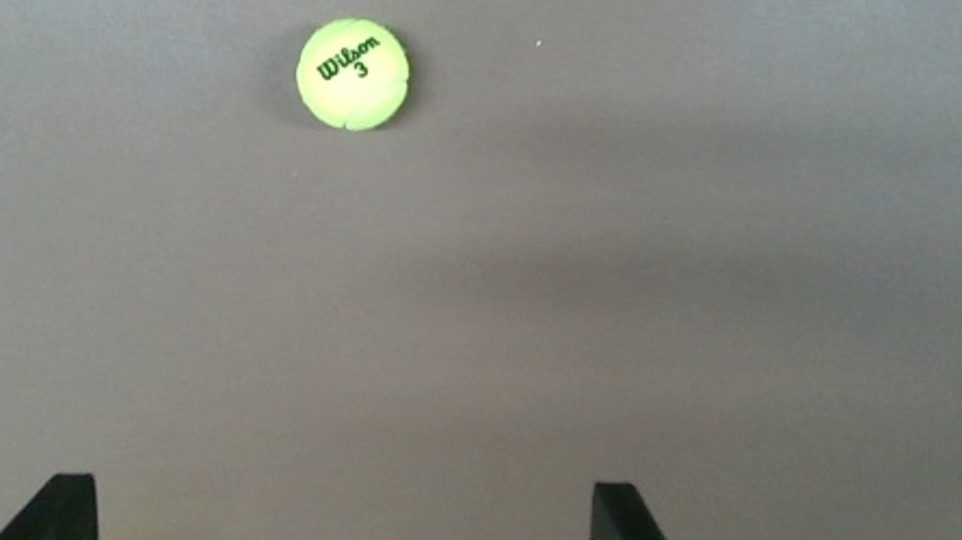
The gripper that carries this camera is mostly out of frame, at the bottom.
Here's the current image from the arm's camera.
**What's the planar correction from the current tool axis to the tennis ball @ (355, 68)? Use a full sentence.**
The sideways and vertical offset from the gripper's axis to the tennis ball @ (355, 68) is 15 millimeters left and 118 millimeters up.

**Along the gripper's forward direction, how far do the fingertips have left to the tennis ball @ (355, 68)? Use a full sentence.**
For the fingertips to be even with the tennis ball @ (355, 68), the arm must advance 344 millimeters.

